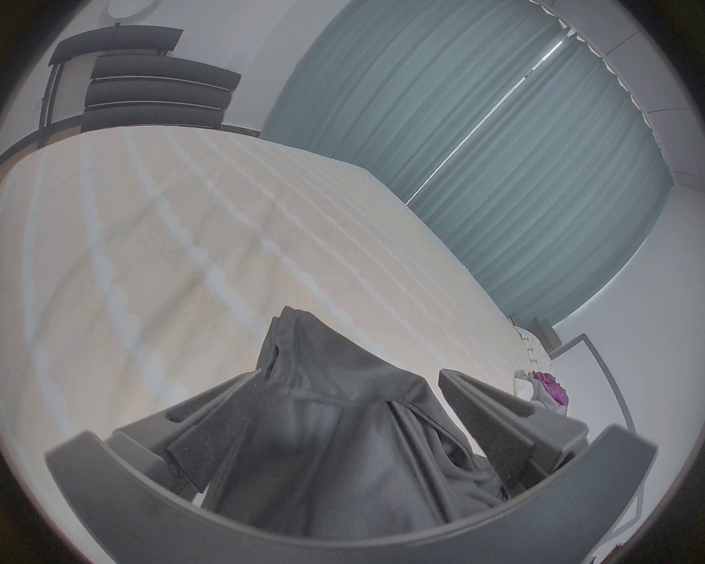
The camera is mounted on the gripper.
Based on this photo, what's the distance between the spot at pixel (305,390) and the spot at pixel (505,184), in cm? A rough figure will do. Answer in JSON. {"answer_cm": 161}
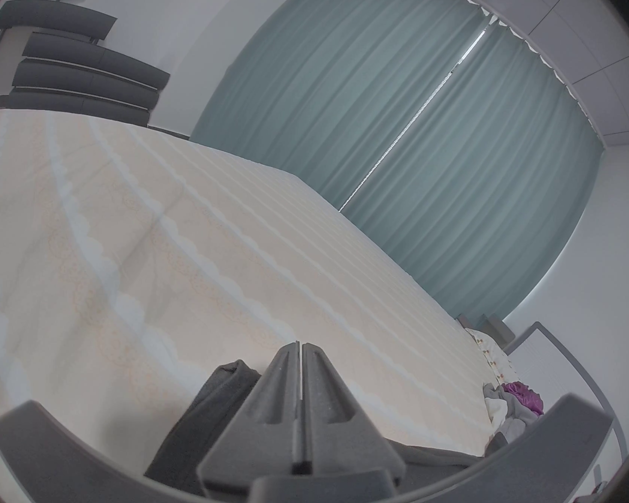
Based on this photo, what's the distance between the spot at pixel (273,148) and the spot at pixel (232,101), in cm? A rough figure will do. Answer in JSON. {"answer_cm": 68}
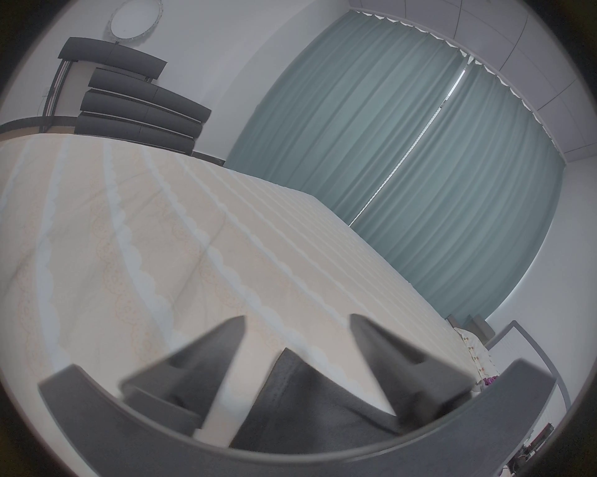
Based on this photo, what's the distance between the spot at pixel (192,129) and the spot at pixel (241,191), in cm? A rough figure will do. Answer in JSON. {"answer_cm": 157}
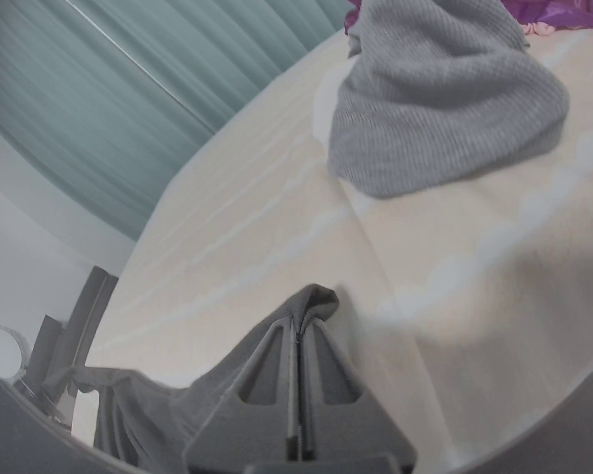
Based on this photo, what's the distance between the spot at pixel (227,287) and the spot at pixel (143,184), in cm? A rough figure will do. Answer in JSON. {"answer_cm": 187}
